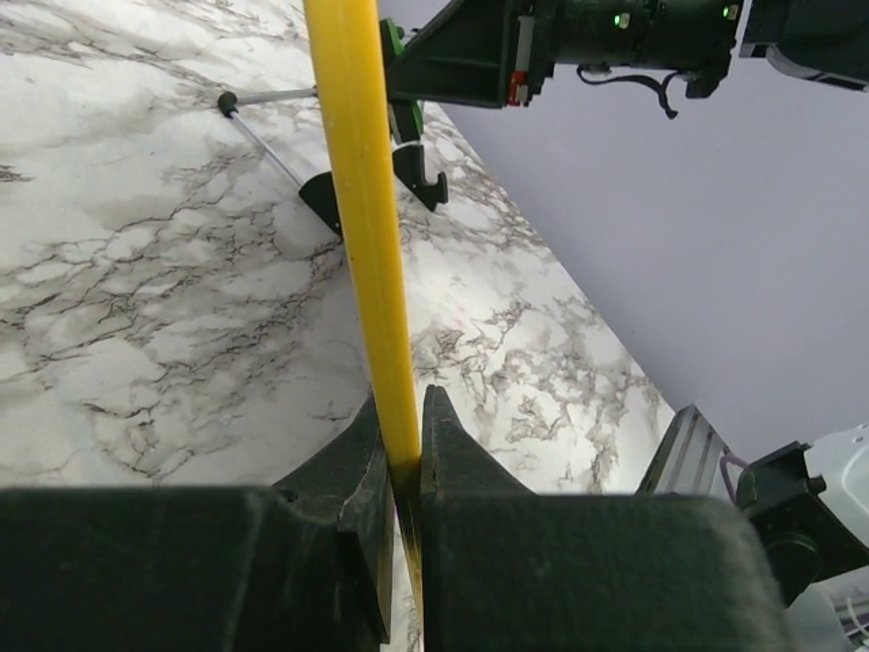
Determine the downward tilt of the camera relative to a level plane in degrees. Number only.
34
